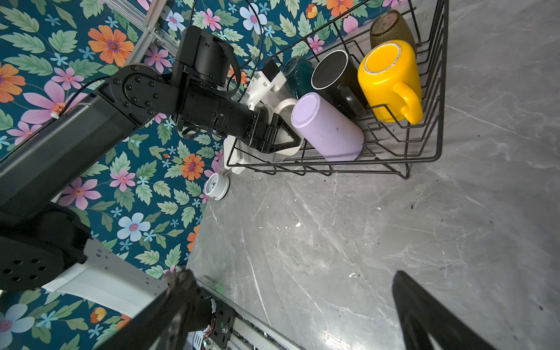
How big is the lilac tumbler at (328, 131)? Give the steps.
Physical size ≈ 14.4 cm
Edges: (296, 104), (357, 155)
Size in the image = √((357 - 296)² + (155 - 104)²) = 80 px
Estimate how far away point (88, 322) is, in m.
0.570
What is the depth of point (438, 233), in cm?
27.4
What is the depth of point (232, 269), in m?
0.528
